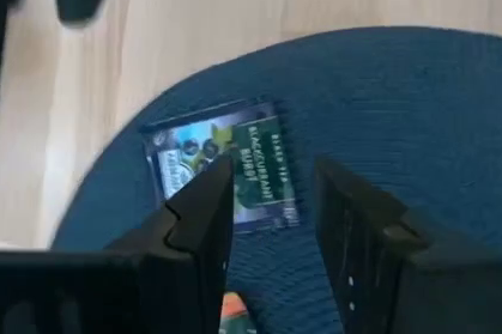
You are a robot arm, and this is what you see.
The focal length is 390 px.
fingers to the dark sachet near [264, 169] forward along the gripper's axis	7.8 centimetres
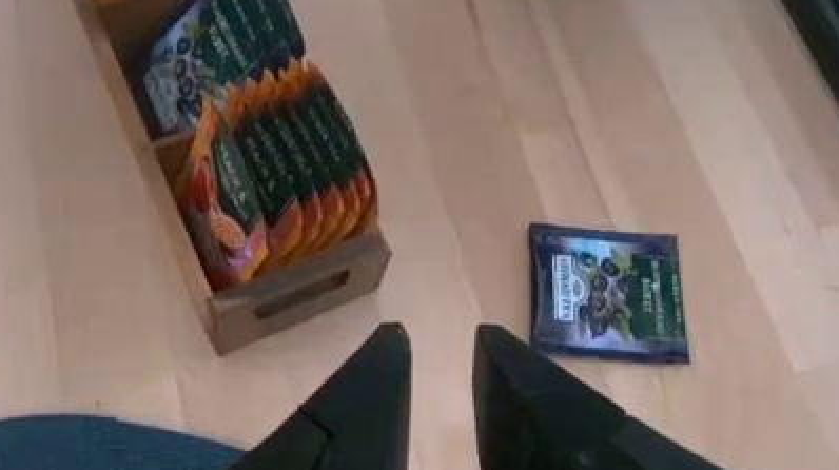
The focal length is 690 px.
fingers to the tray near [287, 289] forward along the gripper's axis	14.6 centimetres
